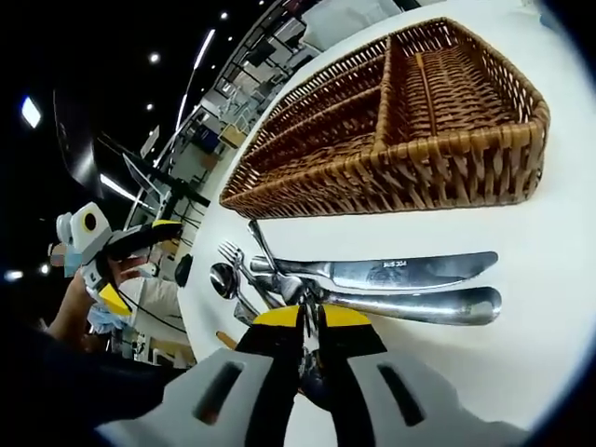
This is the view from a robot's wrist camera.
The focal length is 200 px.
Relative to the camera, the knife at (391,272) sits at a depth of 4.2 in.
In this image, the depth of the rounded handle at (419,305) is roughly 3.3 in.
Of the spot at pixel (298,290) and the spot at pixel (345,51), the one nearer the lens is the spot at pixel (298,290).
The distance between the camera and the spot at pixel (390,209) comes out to 4.9 in.
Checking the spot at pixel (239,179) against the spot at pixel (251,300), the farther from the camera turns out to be the spot at pixel (239,179).
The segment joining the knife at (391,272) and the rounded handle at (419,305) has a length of 1.1 in.
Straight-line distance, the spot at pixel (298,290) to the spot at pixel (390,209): 3.6 in.
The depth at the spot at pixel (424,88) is 5.5 in.
